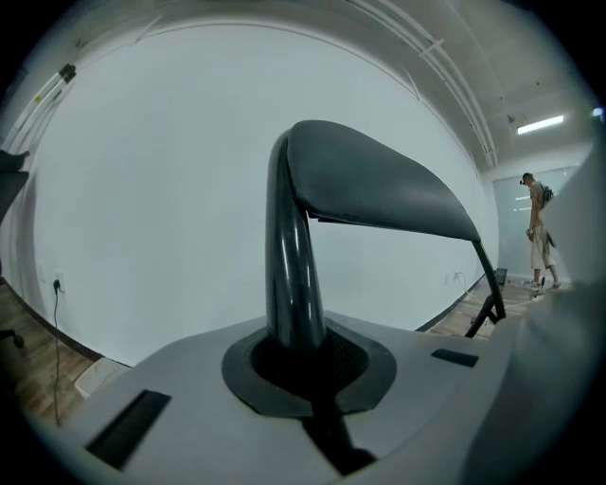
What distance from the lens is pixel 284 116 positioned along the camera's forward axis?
1.208 ft

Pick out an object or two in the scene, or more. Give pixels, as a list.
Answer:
- backrest (379, 185)

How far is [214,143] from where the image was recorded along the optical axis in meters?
0.316

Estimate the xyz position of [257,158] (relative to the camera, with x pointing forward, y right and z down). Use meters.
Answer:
(0.358, -0.126, -0.231)

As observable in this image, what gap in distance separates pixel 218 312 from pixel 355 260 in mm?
488

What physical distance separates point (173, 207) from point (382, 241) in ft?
2.296

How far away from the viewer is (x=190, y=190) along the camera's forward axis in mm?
324

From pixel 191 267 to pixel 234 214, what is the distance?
0.665 ft

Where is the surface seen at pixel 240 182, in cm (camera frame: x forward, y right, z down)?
(35.8, -17.1, -16.1)

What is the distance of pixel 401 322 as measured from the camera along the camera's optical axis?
616 mm

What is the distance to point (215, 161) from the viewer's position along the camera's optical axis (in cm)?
32.8

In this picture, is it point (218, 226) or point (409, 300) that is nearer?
point (218, 226)

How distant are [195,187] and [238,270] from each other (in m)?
0.266

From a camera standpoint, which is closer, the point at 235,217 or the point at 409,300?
the point at 235,217

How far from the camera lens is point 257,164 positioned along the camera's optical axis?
361 millimetres

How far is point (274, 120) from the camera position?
35.9cm

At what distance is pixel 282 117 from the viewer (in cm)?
36.7

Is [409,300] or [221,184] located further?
[409,300]
